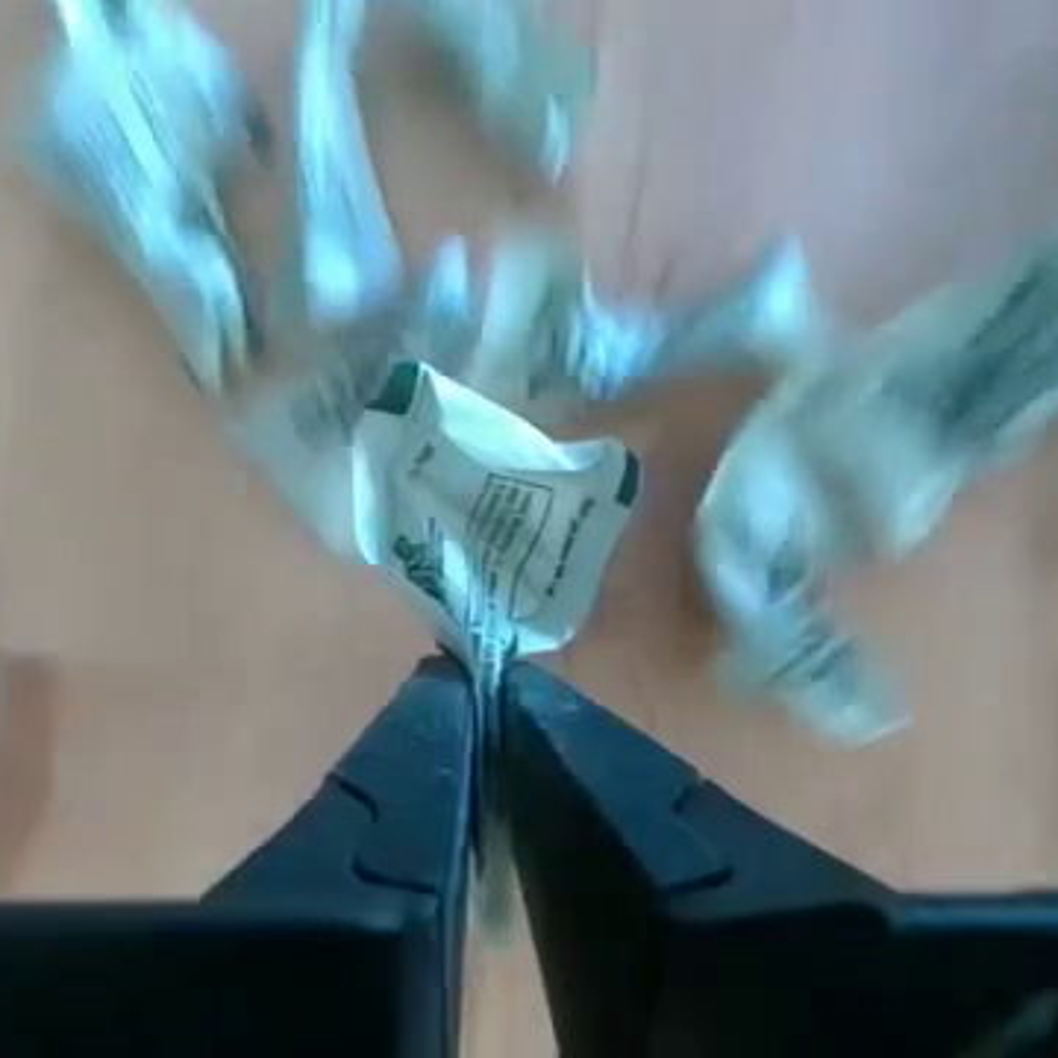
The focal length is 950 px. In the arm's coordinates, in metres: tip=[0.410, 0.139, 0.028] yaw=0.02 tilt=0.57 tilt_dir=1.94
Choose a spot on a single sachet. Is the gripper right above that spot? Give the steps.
Single sachet: at (495, 527)
Spot straight below the gripper: (518, 696)
Error right in the image ≈ 0.001 m
Error up in the image ≈ 0.020 m
Image right, in the arm's axes = (cos(yaw), sin(yaw)) = (cos(0.02), sin(0.02)) = (1.000, 0.020)
Image up, in the arm's axes = (-sin(yaw), cos(yaw)) = (-0.020, 1.000)
Move = error right × image right + error up × image up = 0.001 × (1.000, 0.020) + 0.020 × (-0.020, 1.000) = (0.001, 0.020) m
New position = tip + move = (0.410, 0.139) + (0.001, 0.020) = (0.411, 0.159) m
Distance to move = √(0.001² + 0.020²) = 0.02002 m
Lined up (within 0.02 m)? 0.02002 ≥ 0.02, so no
